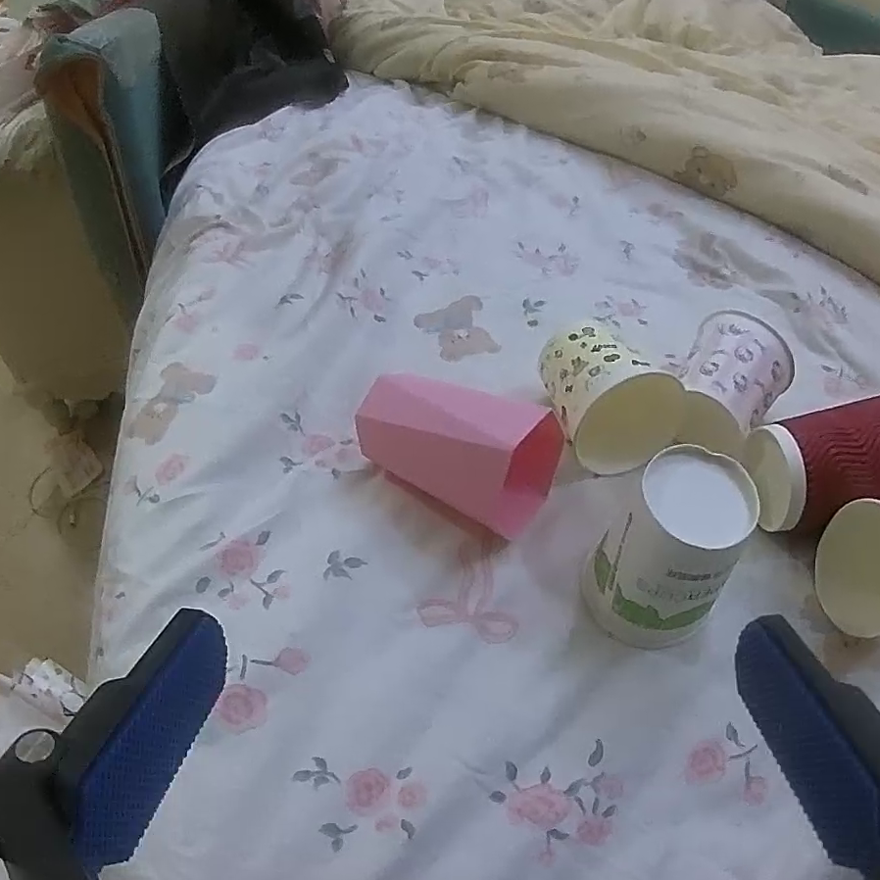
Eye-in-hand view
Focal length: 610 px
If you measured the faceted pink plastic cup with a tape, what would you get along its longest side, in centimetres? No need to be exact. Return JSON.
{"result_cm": 11}
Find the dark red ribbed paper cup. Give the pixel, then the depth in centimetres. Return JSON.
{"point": [866, 449], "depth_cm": 27}
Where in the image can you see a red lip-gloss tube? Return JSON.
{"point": null}
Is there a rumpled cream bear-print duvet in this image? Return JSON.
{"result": true}
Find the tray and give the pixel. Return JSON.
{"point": null}
